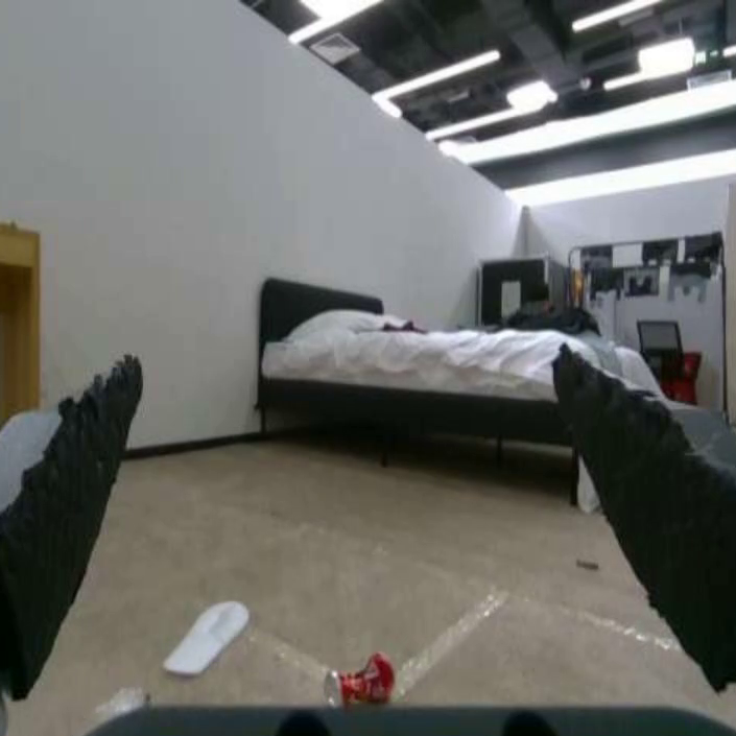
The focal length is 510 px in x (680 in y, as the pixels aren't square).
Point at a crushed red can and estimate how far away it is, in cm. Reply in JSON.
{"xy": [373, 682], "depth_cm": 87.2}
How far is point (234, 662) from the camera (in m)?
0.991
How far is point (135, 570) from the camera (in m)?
1.373
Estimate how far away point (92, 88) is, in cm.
246.4
